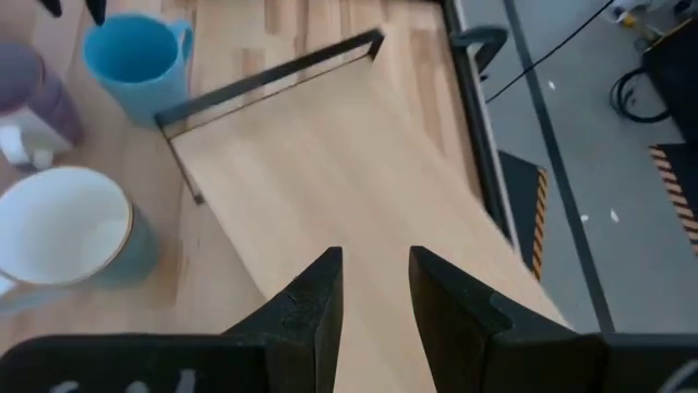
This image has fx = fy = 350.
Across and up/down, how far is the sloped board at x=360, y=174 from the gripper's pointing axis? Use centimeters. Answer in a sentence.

It's 0.1 centimetres to the right and 3.1 centimetres down.

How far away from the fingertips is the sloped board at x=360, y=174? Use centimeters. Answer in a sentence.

It's 19.7 centimetres.

